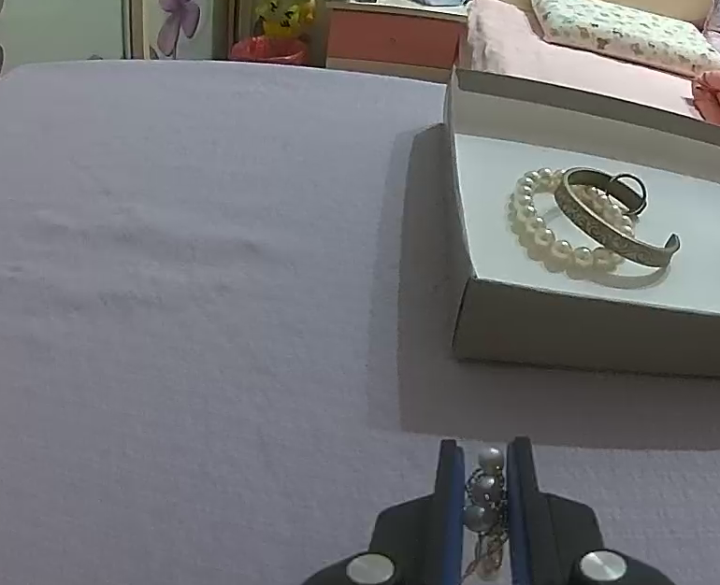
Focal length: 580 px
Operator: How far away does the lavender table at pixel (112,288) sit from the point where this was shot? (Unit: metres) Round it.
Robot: Around 0.22 m
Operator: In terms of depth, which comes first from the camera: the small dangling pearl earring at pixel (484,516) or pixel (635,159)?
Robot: The small dangling pearl earring at pixel (484,516)
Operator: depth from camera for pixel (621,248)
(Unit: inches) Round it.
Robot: Around 9 in
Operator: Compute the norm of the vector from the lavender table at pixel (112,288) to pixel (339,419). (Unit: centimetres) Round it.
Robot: Around 11 cm
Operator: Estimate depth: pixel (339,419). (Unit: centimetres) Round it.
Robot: Around 18 cm
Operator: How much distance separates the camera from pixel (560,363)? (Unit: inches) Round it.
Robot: Around 8 in
